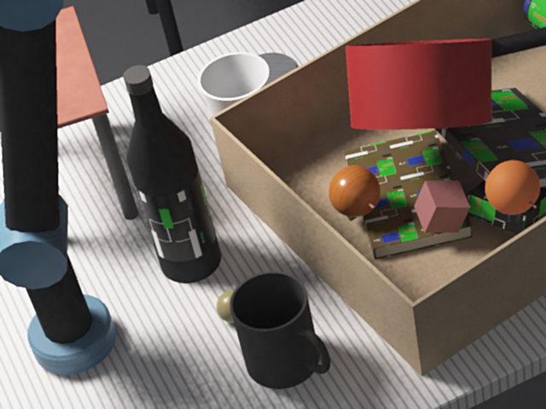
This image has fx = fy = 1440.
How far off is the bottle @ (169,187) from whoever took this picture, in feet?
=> 5.3
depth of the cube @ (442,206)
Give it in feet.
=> 5.4
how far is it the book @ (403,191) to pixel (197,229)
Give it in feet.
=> 0.9
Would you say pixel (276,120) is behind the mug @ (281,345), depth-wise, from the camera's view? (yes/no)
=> yes
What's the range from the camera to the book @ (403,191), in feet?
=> 5.8
